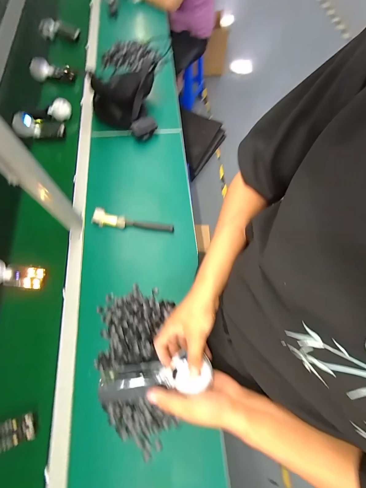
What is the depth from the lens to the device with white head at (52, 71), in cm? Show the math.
Edges: (29, 65), (75, 79)
True size across the view ≈ 20.2 cm
Size in pixels = √((75 - 29)² + (79 - 65)²) = 48 px
Focal length ≈ 220 px
Distance from the camera = focal length · true size / size in pixels = 220 · 20.2 / 48 = 92.6 cm
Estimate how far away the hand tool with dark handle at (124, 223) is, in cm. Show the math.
Edges: (93, 213), (172, 232)
True size across the view ≈ 26.1 cm
Size in pixels = √((172 - 93)² + (232 - 213)²) = 81 px
Distance from the camera = focal length · true size / size in pixels = 220 · 26.1 / 81 = 70.9 cm
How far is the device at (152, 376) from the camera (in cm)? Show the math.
Edges: (100, 382), (212, 371)
True size across the view ≈ 17.6 cm
Size in pixels = √((212 - 100)² + (382 - 371)²) = 113 px
Distance from the camera = focal length · true size / size in pixels = 220 · 17.6 / 113 = 34.3 cm
